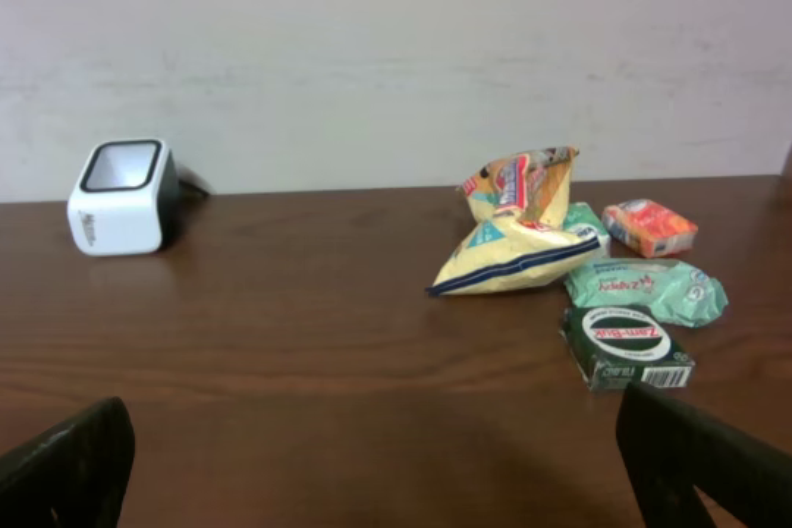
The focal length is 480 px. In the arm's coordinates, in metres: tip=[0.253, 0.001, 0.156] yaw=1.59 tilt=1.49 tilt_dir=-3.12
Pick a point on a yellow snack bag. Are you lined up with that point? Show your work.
Yellow snack bag: at (518, 251)
Spot straight below the gripper: below the image
Offset right in the image: about 0.113 m
Offset up in the image: about 0.262 m
Image right, in the arm's axes = (cos(yaw), sin(yaw)) = (cos(1.59), sin(1.59)) = (-0.019, 1.000)
Image up, in the arm's axes = (-sin(yaw), cos(yaw)) = (-1.000, -0.019)
Move = offset right * image right + offset up * image up = 0.113 * (-0.019, 1.000) + 0.262 * (-1.000, -0.019) = (-0.264, 0.108) m
Target = tip + move = (0.253, 0.001) + (-0.264, 0.108) = (-0.011, 0.109) m
Distance to move = sqrt((-0.264)^2 + 0.108^2) = 0.285 m
Lined up (within 0.02 m)? 0.285 >= 0.02, so no
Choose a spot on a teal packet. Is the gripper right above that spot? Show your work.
Teal packet: at (660, 285)
Spot straight below the gripper: below the image
Offset right in the image: about 0.225 m
Offset up in the image: about 0.251 m
Image right, in the arm's axes = (cos(yaw), sin(yaw)) = (cos(1.59), sin(1.59)) = (-0.019, 1.000)
Image up, in the arm's axes = (-sin(yaw), cos(yaw)) = (-1.000, -0.019)
Move = offset right * image right + offset up * image up = 0.225 * (-0.019, 1.000) + 0.251 * (-1.000, -0.019) = (-0.255, 0.220) m
Target = tip + move = (0.253, 0.001) + (-0.255, 0.220) = (-0.002, 0.221) m
Distance to move = sqrt((-0.255)^2 + 0.220^2) = 0.337 m
Lined up (within 0.02 m)? 0.337 >= 0.02, so no
